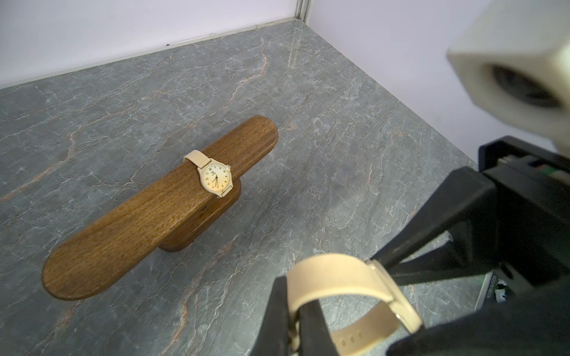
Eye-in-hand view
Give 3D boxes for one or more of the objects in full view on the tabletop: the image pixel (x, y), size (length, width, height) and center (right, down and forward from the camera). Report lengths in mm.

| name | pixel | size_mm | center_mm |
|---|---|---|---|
| wooden watch stand | [169, 214] | [247, 49, 87] | [-105, 27, 247] |

